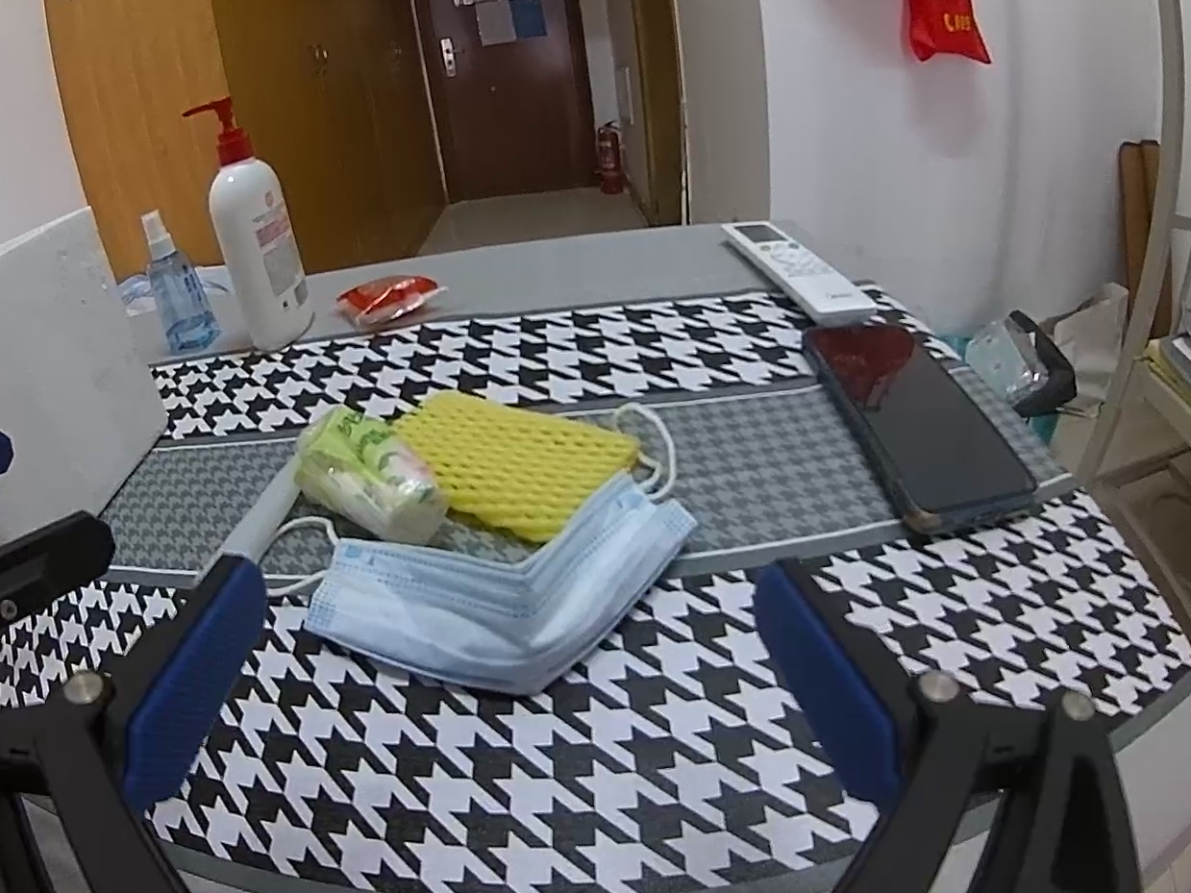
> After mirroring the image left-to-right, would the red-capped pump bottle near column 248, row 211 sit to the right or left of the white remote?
Right
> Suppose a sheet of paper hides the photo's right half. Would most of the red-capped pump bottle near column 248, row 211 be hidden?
No
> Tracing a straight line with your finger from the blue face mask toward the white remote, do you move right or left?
Right
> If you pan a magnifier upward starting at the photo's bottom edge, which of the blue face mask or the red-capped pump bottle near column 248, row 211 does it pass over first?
The blue face mask
